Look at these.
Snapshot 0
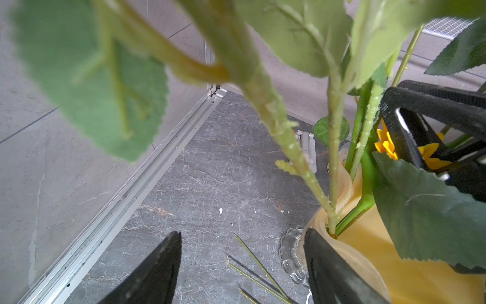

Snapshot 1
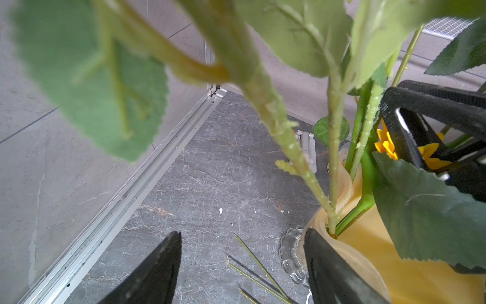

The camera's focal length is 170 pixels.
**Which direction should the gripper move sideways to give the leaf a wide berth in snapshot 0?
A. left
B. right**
A

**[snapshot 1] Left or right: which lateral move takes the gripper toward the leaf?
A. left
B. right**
B

